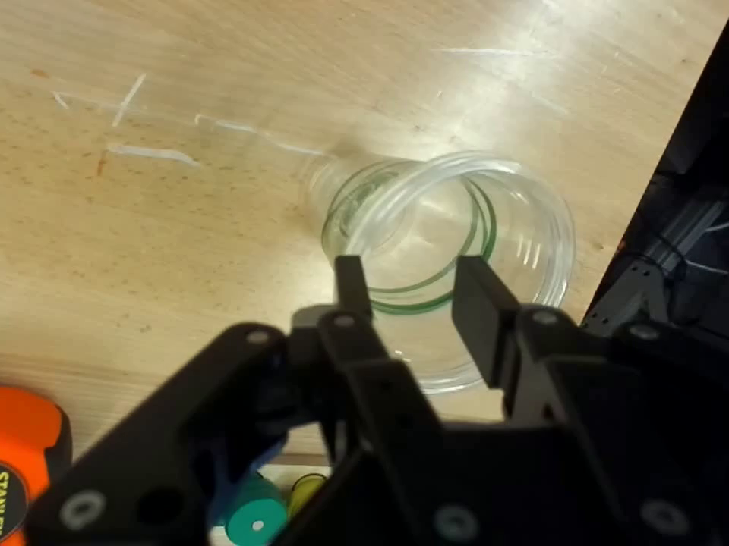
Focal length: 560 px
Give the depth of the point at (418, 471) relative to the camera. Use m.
0.074 m.
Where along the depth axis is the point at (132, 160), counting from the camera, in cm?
27.5 cm.
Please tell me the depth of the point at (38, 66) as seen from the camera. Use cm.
24.8 cm.
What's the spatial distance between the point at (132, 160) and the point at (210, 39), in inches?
2.8 in.
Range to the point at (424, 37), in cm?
31.2 cm.
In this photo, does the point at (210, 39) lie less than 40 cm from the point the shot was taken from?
Yes.
